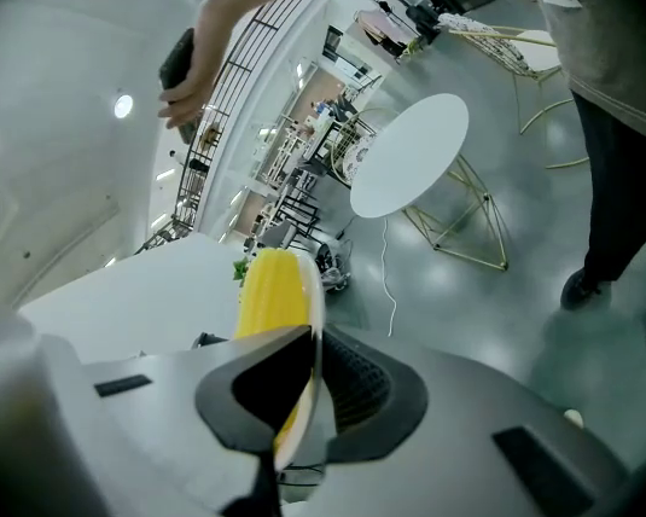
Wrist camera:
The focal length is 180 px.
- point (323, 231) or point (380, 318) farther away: point (323, 231)
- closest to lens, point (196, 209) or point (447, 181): point (447, 181)
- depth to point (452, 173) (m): 1.008
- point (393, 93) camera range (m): 2.592
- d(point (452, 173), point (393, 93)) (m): 3.078
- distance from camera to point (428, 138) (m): 0.410
